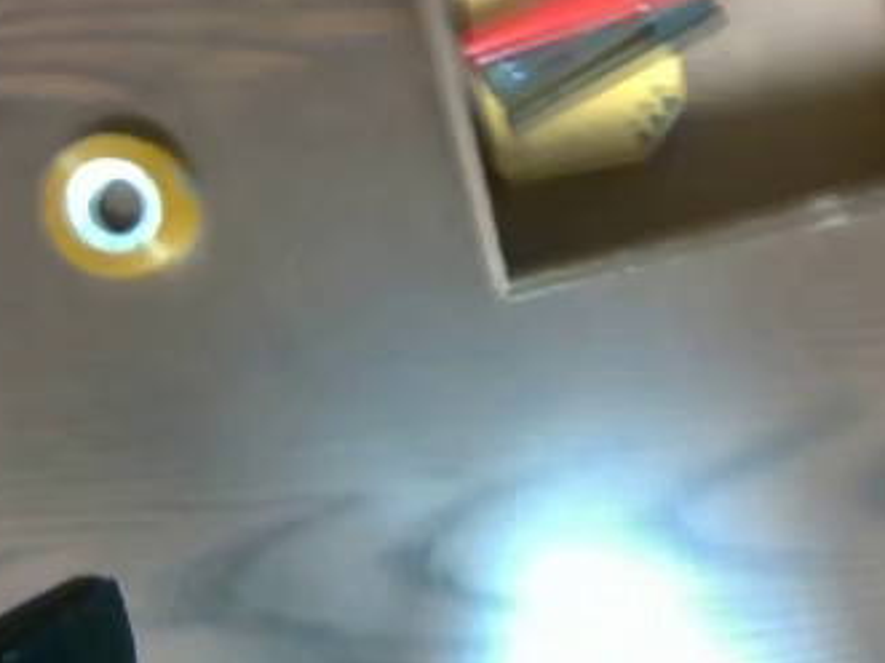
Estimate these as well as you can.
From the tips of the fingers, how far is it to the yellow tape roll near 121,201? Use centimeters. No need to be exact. 32 centimeters.
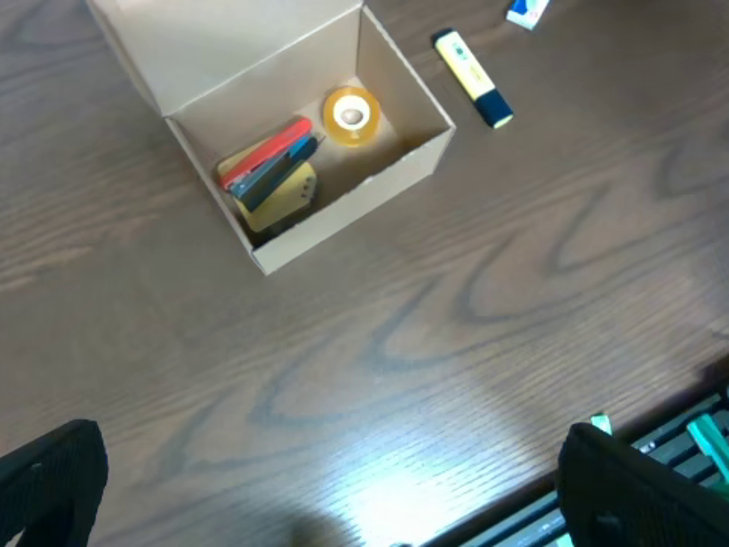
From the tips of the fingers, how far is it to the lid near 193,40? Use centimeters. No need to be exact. 41 centimeters.
